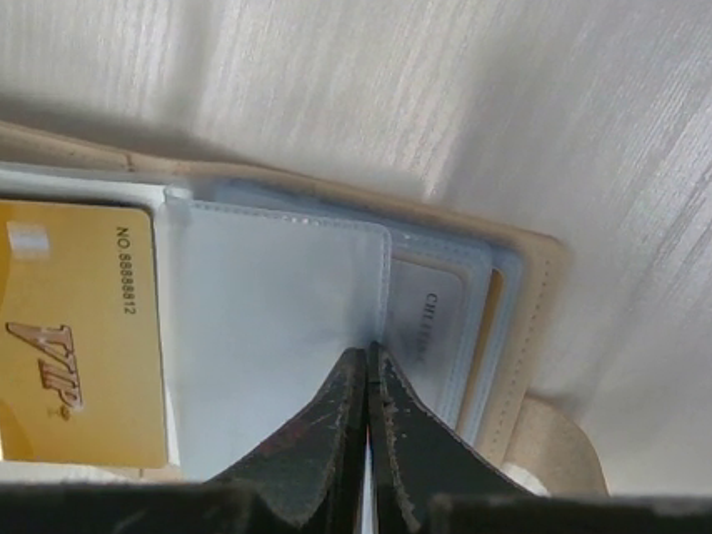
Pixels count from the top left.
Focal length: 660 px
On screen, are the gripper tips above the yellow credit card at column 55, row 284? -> no
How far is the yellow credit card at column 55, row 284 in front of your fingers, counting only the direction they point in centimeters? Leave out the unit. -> 1.7
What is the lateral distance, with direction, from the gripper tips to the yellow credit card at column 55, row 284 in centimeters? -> left: 7.5
